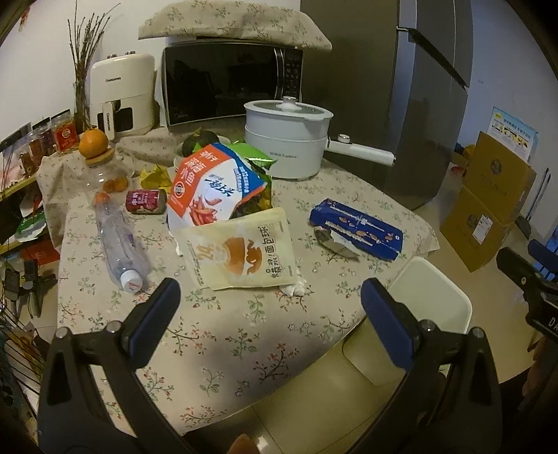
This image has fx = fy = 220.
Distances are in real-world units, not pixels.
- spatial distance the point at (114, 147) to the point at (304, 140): 55.2 centimeters.
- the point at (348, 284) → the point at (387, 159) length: 40.4 centimeters.
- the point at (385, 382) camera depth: 35.8 centimeters.
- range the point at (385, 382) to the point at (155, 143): 92.9 centimeters.
